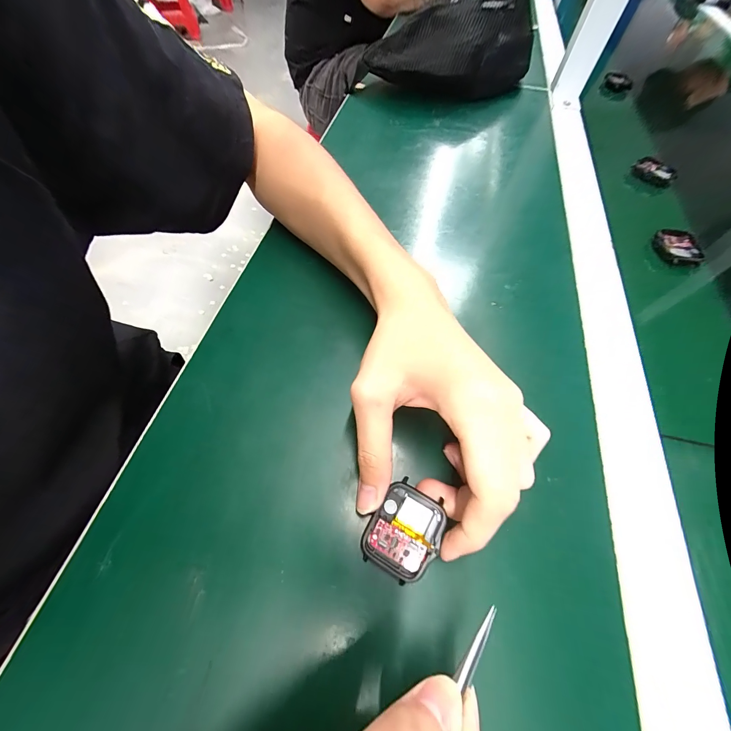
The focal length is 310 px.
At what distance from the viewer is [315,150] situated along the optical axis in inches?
11.04

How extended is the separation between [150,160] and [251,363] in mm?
150

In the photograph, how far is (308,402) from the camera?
21.8cm

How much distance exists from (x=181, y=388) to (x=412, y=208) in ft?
0.915

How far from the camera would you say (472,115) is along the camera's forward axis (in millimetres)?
470

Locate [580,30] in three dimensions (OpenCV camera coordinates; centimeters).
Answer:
(28.0, -43.6, 40.9)

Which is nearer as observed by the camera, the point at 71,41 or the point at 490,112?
the point at 71,41

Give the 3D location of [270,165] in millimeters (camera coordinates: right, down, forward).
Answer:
(-82, -174, 273)

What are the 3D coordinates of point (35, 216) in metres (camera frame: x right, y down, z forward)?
(-0.178, -0.081, 0.170)

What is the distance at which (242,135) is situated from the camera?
26.3 centimetres

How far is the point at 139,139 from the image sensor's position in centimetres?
20.5

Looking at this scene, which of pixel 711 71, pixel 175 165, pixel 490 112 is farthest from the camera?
pixel 711 71

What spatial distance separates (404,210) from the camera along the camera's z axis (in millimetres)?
333

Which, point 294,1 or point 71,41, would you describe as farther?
point 294,1

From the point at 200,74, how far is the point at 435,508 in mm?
340

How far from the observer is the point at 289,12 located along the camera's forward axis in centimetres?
83.5

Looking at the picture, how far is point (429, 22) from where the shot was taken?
0.439 metres

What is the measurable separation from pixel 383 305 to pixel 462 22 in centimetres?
43.2

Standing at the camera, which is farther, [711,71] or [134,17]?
[711,71]

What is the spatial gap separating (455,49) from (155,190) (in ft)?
1.422

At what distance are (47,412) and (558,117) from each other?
72.0 cm

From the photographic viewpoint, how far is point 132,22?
0.616 feet

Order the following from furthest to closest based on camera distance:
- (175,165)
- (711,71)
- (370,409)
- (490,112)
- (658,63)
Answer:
(658,63), (711,71), (490,112), (175,165), (370,409)
